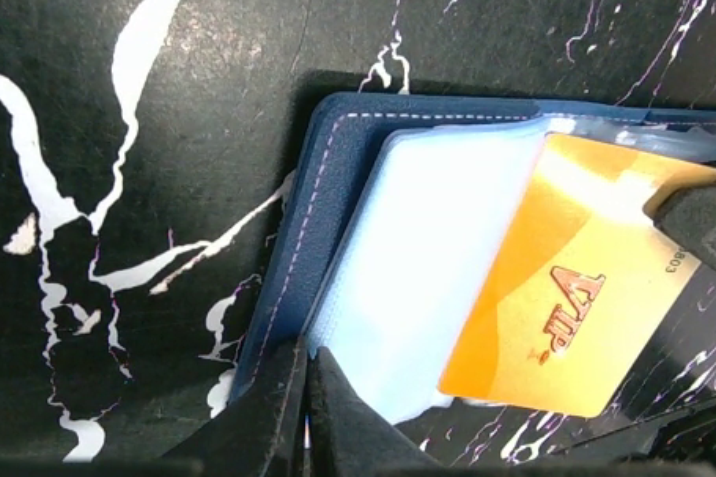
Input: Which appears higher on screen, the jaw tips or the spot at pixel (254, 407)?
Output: the jaw tips
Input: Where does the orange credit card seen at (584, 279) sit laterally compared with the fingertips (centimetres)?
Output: 7.5 cm right
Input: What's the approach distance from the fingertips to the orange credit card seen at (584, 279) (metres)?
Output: approximately 0.025 m
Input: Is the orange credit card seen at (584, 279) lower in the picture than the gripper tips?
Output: no
